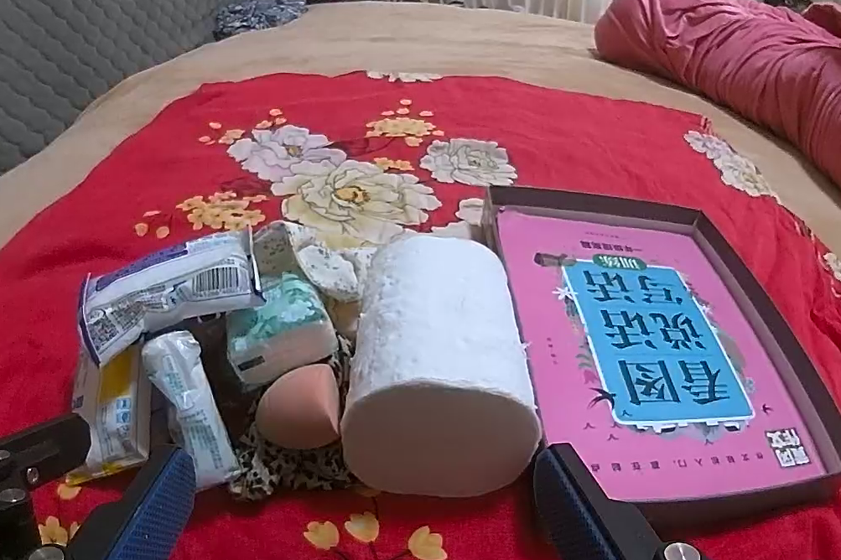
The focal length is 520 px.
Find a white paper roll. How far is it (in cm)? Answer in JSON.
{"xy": [440, 409], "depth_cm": 21.8}
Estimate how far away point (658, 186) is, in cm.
53.7
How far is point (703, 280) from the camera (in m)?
0.387
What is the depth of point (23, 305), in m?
0.364
